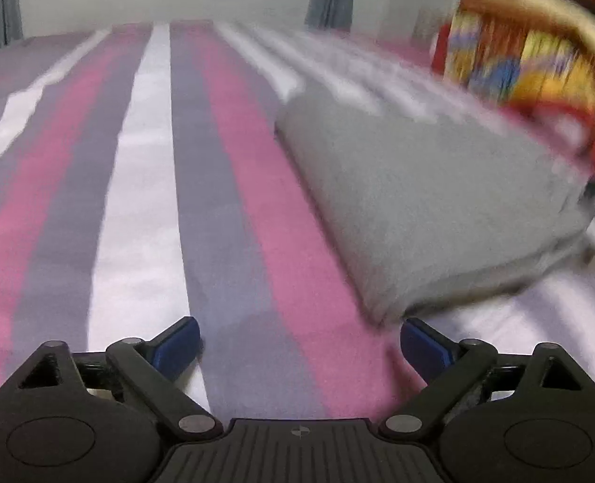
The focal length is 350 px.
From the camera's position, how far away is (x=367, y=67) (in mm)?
704

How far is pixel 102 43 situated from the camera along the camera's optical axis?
0.661 metres

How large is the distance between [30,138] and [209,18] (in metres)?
1.771

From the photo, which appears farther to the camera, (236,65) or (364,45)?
(364,45)

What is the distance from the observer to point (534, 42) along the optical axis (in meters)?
0.637

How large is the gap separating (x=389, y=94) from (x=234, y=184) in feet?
1.325

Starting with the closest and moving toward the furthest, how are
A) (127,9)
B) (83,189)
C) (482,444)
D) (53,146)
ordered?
(482,444) < (83,189) < (53,146) < (127,9)

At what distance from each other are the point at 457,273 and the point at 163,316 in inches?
5.82

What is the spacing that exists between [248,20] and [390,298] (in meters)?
2.056

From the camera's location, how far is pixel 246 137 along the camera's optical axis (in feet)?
1.081

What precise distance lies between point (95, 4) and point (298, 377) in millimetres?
2042

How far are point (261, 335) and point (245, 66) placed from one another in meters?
0.520

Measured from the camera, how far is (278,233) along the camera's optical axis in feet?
0.743

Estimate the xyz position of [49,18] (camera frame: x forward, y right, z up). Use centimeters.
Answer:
(122.5, -131.5, 117.1)

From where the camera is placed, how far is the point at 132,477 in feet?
0.143

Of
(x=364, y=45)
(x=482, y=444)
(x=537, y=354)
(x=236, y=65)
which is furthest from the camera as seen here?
(x=364, y=45)

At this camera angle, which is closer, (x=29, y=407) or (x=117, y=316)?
(x=29, y=407)

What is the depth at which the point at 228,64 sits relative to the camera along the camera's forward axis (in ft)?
1.795

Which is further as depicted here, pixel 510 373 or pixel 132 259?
pixel 132 259

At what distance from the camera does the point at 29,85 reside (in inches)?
16.00

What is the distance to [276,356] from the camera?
158 mm

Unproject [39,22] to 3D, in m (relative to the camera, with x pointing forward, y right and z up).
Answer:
(1.209, -1.368, 1.151)

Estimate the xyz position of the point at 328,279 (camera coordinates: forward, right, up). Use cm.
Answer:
(20.2, 1.8, -2.2)
